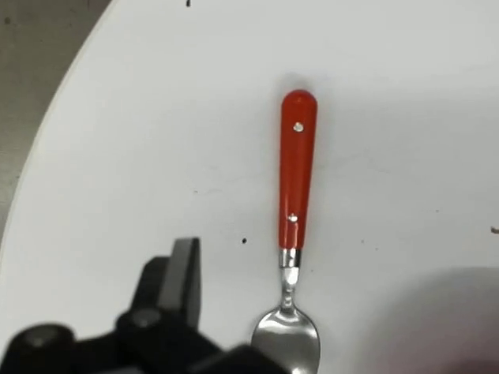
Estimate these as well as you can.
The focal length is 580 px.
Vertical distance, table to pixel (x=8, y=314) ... 0 mm
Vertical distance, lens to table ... 276 mm
